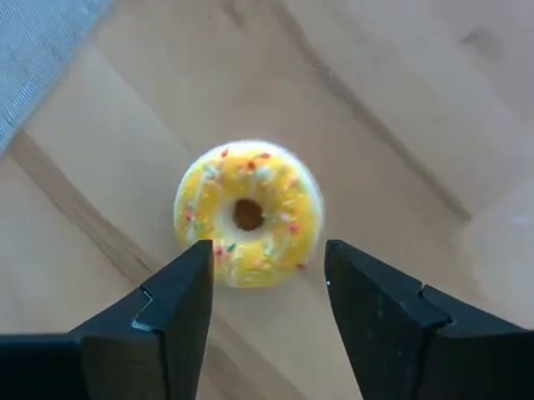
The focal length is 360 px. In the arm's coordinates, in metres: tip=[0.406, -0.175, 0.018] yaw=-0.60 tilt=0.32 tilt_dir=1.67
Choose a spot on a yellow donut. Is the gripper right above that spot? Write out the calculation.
Yellow donut: at (248, 213)
Spot straight below the gripper: (281, 252)
Offset right in the image ~ -0.012 m
Offset up in the image ~ 0.012 m
Image right, in the arm's axes = (cos(yaw), sin(yaw)) = (cos(-0.60), sin(-0.60)) = (0.825, -0.565)
Image up, in the arm's axes = (-sin(yaw), cos(yaw)) = (0.565, 0.825)
Move = offset right * image right + offset up * image up = -0.012 * (0.825, -0.565) + 0.012 * (0.565, 0.825) = (-0.003, 0.017) m
New position = tip + move = (0.406, -0.175) + (-0.003, 0.017) = (0.403, -0.158) m
Length of the move = sqrt((-0.003)**2 + 0.017**2) = 0.017 m
Lined up (within 0.02 m)? 0.017 < 0.02, so yes
